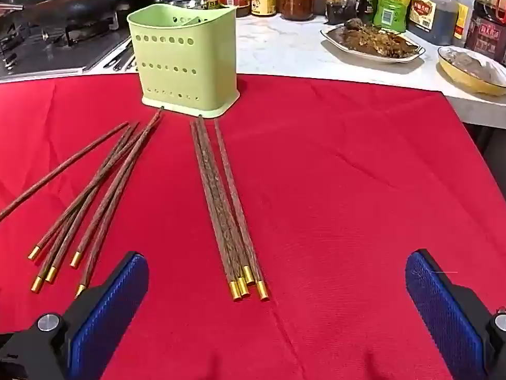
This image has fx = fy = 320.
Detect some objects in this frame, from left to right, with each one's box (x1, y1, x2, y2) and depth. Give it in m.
brown wooden chopstick: [45, 123, 137, 283]; 0.273 m
brown wooden chopstick: [71, 110, 161, 268]; 0.348 m
green plastic basket: [127, 4, 238, 118]; 0.377 m
brown wooden chopstick: [215, 120, 269, 300]; 0.254 m
plate of food: [321, 18, 424, 63]; 0.616 m

